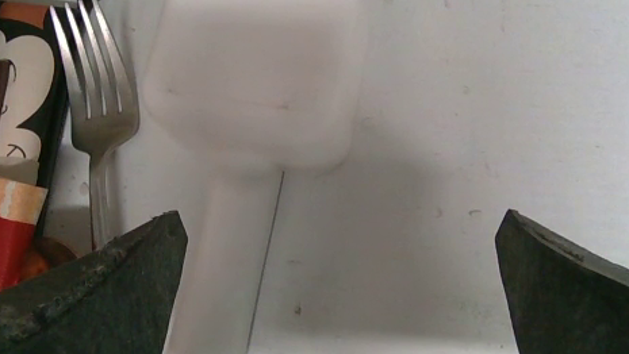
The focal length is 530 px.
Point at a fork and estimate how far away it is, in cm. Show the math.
Pixel: (102, 88)
Opposite edges: (72, 125), (139, 114)
Apparent size = sqrt((139 - 72)**2 + (125 - 114)**2) = 68 px
Real size ~ 2.6 cm
Depth = focal length * real size / apparent size = 530 * 2.6 / 68 = 20.3 cm
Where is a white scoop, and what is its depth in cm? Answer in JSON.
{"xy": [254, 73], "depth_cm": 15.6}
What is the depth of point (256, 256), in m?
0.18
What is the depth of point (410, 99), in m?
0.19
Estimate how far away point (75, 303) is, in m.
0.08
